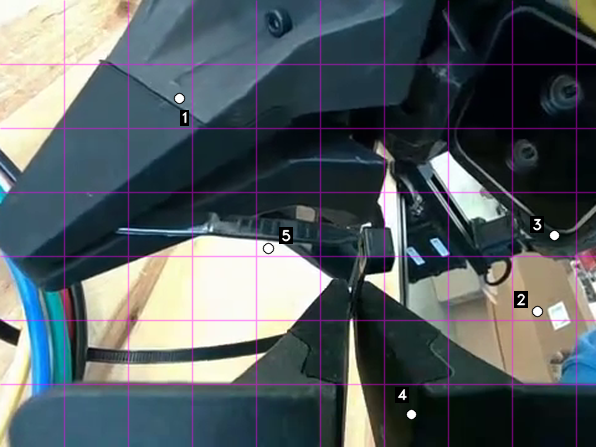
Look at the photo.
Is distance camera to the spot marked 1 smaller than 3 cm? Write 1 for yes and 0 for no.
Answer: 0
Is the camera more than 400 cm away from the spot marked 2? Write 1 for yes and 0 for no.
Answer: 0
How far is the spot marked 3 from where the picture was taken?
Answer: 10.2 cm
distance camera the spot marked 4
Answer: 5.7 cm
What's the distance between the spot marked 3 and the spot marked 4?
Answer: 7.1 cm
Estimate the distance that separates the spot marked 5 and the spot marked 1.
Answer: 19.4 cm
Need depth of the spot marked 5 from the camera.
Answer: 26.2 cm
